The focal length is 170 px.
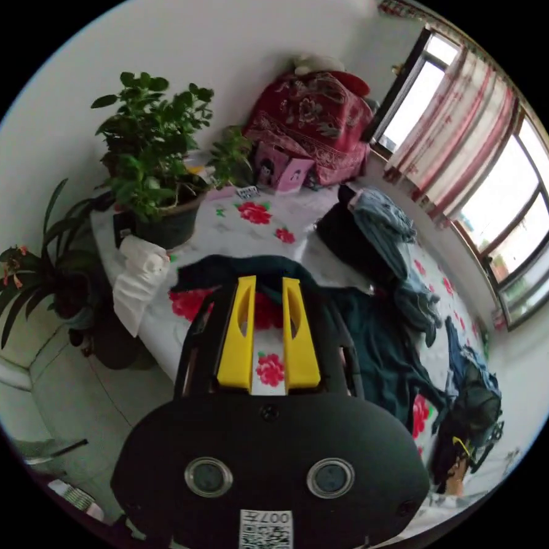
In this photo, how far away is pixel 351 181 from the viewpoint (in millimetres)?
1545

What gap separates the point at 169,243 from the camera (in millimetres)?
485

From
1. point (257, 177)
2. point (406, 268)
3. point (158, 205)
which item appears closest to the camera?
point (158, 205)

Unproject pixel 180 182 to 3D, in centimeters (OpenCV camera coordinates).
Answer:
(-26.0, -25.5, 40.0)

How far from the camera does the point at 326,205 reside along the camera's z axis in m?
1.048

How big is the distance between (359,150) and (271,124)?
856 millimetres

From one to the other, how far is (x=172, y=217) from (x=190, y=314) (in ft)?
0.890

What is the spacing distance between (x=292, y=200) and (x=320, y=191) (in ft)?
1.207

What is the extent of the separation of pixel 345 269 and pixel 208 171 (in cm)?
83.0

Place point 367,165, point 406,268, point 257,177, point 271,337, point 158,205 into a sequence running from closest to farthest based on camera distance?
point 158,205
point 271,337
point 406,268
point 257,177
point 367,165

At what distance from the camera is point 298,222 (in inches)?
32.68

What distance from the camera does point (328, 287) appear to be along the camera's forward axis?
0.653 meters

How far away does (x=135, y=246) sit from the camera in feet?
1.414

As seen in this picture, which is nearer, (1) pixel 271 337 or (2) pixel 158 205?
(2) pixel 158 205

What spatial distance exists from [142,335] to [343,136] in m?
1.389

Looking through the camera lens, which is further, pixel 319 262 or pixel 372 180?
pixel 372 180

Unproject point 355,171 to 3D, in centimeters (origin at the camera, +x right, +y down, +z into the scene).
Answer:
(80.6, -103.3, 144.2)

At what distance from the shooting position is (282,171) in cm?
80.5

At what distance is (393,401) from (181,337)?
2.436 feet

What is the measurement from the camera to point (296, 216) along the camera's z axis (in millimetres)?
858

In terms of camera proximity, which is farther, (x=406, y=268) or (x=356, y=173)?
(x=356, y=173)

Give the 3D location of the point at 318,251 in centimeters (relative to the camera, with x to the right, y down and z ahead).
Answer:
(19.4, -10.2, 75.4)

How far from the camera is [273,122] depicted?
0.835 metres
